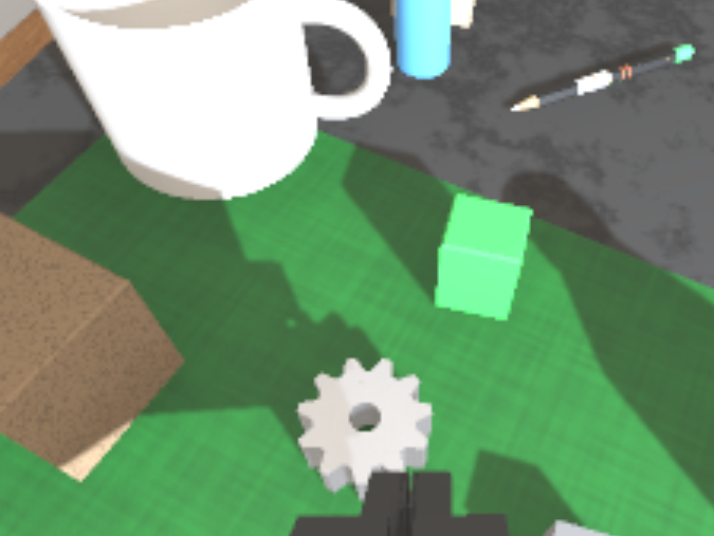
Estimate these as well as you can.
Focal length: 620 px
1. Is it the case that the gear located at (363,407) lies farther from the camera than the mug located at (198,80)? Reply YES or NO.
NO
2. Looking at this photo, is the box located at (17,334) or the cylinder located at (423,4) farther from where the picture was taken?
the cylinder
3. In this picture, how far from the camera is the block located at (480,255) in inches?
about 8.3 inches
4. depth of the pencil located at (607,77)
[inches]
about 12.3 inches
